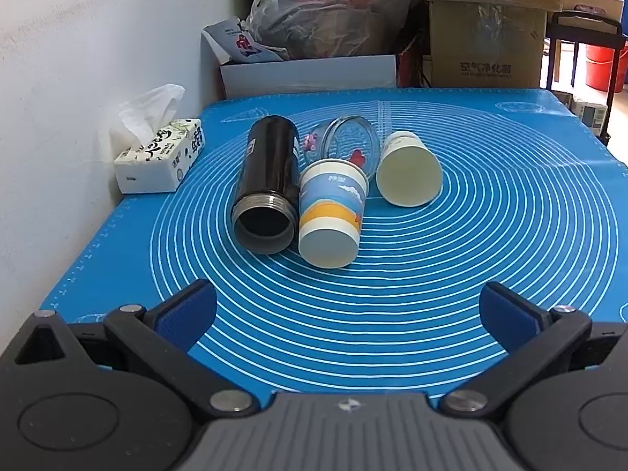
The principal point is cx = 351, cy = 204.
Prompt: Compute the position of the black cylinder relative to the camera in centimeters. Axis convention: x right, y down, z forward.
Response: (-7.8, 2.3, 35.4)

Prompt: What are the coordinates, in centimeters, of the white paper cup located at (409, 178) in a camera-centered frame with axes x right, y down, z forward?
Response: (5.9, -1.0, 40.2)

